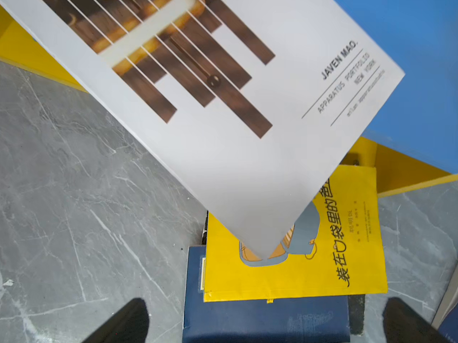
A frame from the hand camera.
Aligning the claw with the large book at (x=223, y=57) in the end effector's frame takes 2.4 cm left and 7.9 cm up.
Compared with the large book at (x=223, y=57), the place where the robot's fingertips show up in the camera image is lower.
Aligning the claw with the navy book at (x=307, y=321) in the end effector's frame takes 5.0 cm right and 17.3 cm down.
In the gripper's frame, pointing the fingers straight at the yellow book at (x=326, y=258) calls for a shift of 7.3 cm right and 11.8 cm down.
